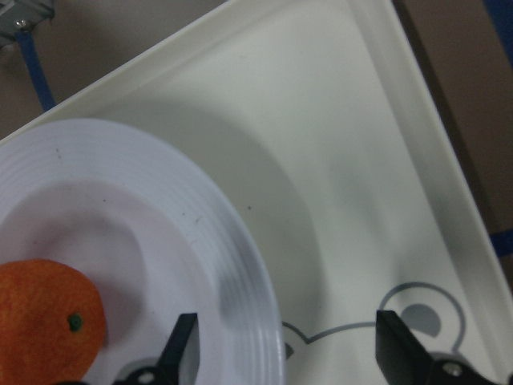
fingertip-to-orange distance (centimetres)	11
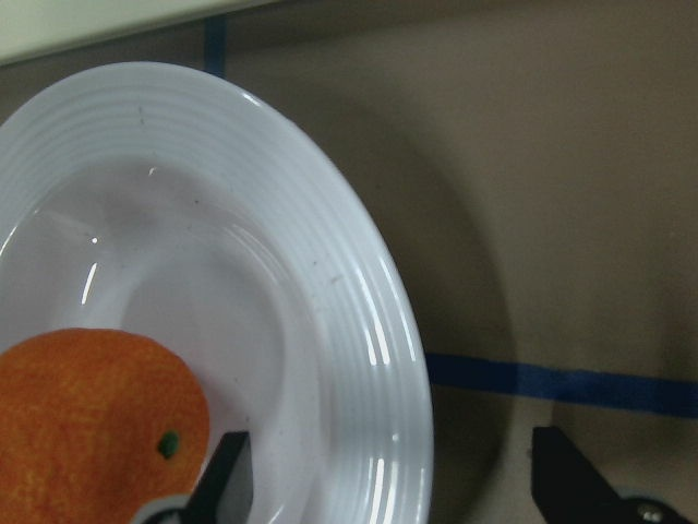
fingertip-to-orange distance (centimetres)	9
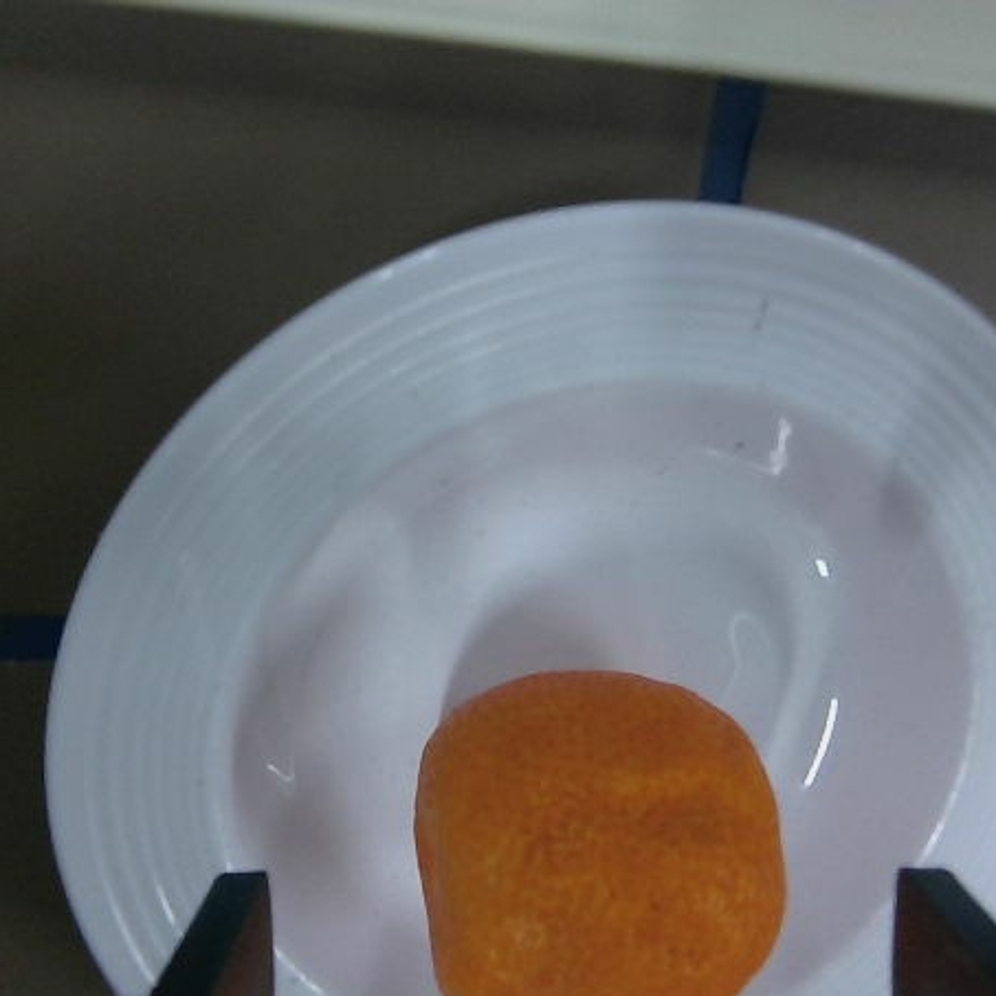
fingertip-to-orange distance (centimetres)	5
